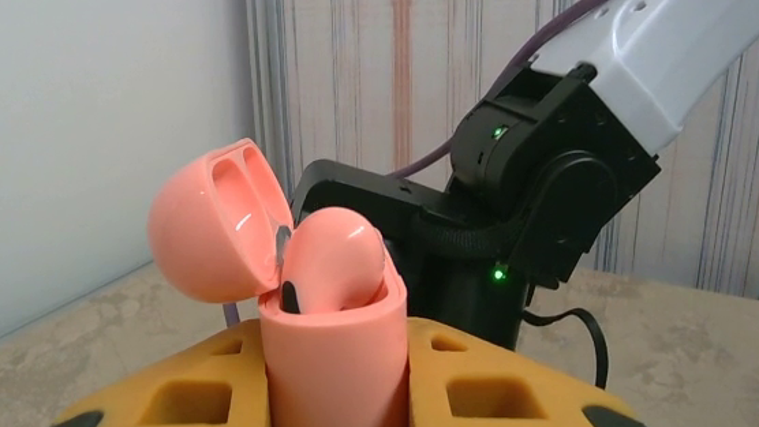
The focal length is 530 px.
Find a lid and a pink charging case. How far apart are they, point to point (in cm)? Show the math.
Lid: at (219, 213), depth ≈ 7.7 cm
Pink charging case: at (336, 366), depth ≈ 7.0 cm
Difference across the image ≈ 2.6 cm
Depth difference = 7.7 − 7.0 = 0.7 cm
Straight-line distance = √(difference across the image² + depth difference²) = √(2.6² + 0.7²) = 2.7 cm
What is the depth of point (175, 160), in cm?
86.4
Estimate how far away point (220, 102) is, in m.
0.94
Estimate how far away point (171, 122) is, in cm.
84.7
